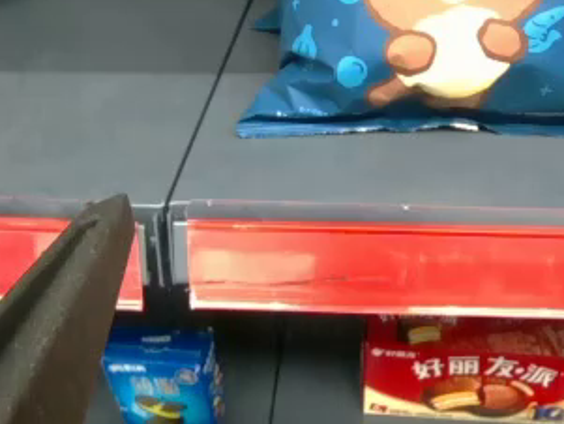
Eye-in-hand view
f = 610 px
Find the distance between the blue bag at pixel x=452, y=12 and the camera. Report lengths in centimeters. Format: JSON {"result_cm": 28.0}
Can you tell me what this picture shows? It shows dark grey store shelves with red strips along the front edge, a blue bag with a cartoon animal on the upper shelf, blue and red snack boxes below, and a dark gripper part at the left.
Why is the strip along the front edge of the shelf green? It's red, not green.
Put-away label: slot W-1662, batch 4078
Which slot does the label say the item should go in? Slot W-1662
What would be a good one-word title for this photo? Snacks
Work out how much farther the point at x=293, y=396 lies from the camera than the point at x=51, y=222 does. Report lengths in centimeters. Format: JSON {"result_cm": 36.9}
